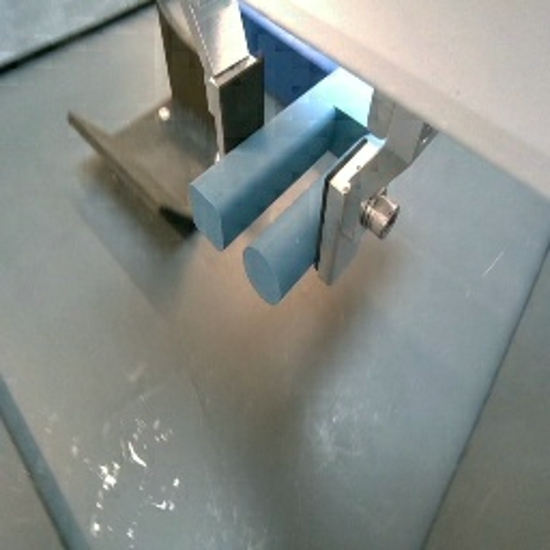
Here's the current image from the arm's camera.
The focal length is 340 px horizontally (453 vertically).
(1) Using depth, how far is the point at x=374, y=39 from the point at x=59, y=321?
A. 228 millimeters
B. 409 millimeters
Solution: A
(2) Using depth, how far is the point at x=140, y=233 from the point at x=273, y=261?
A. 88 millimeters
B. 170 millimeters
Solution: B
(3) Using depth, how far is the point at x=295, y=377 from the point at x=398, y=357?
A. 67 millimeters
B. 105 millimeters
Solution: A
